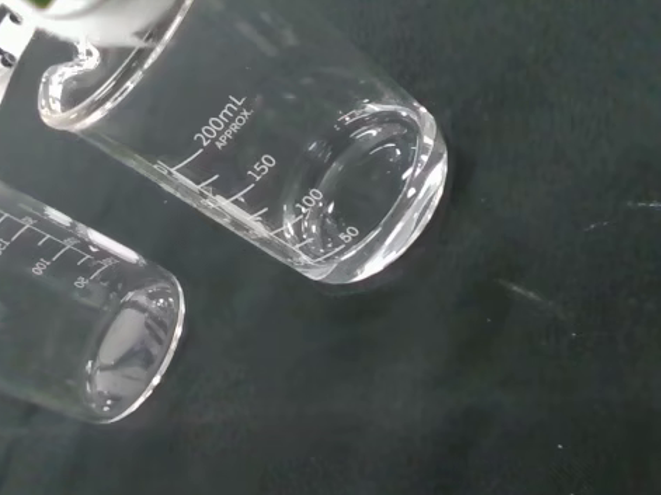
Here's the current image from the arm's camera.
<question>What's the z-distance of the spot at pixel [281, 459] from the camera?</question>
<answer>Roughly 24.6 centimetres.</answer>
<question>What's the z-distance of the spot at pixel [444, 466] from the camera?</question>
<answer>Roughly 20.4 centimetres.</answer>
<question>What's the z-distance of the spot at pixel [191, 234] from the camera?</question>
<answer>Roughly 34.6 centimetres.</answer>
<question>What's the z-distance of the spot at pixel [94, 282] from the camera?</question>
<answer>Roughly 30.0 centimetres.</answer>
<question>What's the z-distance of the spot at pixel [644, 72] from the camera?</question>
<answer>Roughly 21.8 centimetres.</answer>
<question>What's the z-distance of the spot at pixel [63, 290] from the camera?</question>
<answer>Roughly 29.2 centimetres.</answer>
